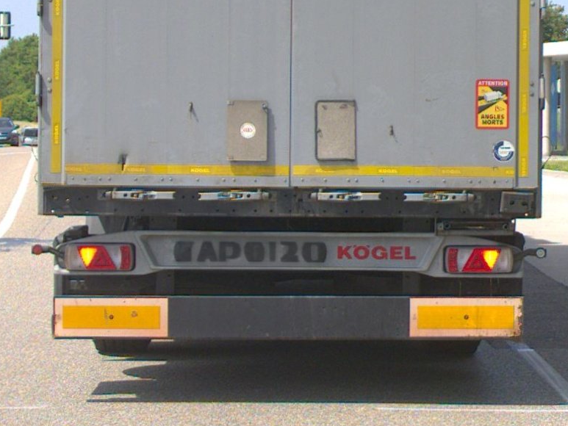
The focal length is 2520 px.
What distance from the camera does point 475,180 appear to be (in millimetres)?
12290

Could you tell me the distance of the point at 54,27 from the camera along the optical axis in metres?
12.0

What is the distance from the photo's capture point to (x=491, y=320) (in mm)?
12410

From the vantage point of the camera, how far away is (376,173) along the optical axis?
40.1 ft

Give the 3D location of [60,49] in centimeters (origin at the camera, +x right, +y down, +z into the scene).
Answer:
(-106, -77, 1194)

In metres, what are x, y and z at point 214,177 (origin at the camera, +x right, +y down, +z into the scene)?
(-0.34, -0.17, 12.29)

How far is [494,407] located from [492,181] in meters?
1.21

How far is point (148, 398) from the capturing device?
12809 millimetres

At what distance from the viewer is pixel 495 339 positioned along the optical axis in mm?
12609

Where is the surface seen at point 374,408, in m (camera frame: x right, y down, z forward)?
(0.46, 0.97, 12.71)

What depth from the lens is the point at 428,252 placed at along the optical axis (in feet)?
41.2

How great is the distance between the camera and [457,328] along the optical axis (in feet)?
40.8

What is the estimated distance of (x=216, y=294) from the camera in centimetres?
1333

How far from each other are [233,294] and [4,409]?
4.82 feet
